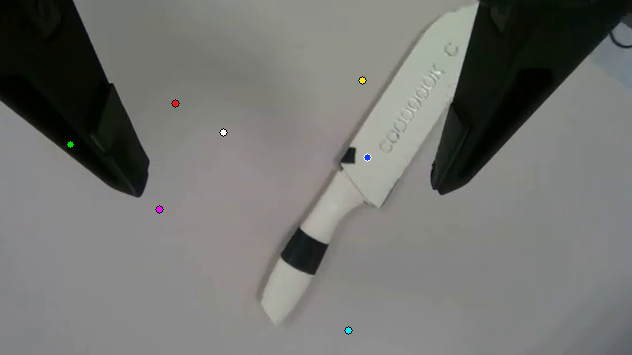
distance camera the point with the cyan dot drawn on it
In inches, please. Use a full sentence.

From the look of it, the point with the cyan dot drawn on it is 9.6 inches from the camera.

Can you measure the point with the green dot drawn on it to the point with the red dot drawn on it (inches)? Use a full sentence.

Measured in 3D, the distance from the point with the green dot drawn on it to the point with the red dot drawn on it is 6.1 inches.

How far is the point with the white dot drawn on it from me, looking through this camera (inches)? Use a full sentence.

The z-distance from the camera to the point with the white dot drawn on it is 9.4 inches.

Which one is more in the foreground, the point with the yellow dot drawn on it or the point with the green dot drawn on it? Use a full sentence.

Between the point with the yellow dot drawn on it and the point with the green dot drawn on it, the lens is nearest to the point with the green dot drawn on it.

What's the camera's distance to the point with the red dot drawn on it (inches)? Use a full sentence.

The camera is separated from the point with the red dot drawn on it by 9.3 inches.

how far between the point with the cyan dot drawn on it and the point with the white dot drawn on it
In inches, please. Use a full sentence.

In the real scene, the point with the cyan dot drawn on it and the point with the white dot drawn on it are separated by 5.9 inches, point to point.

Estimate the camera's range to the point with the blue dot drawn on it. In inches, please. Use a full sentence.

The camera is separated from the point with the blue dot drawn on it by 9.4 inches.

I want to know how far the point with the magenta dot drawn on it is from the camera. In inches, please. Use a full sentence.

The point with the magenta dot drawn on it lies at roughly 9.4 inches from the camera.

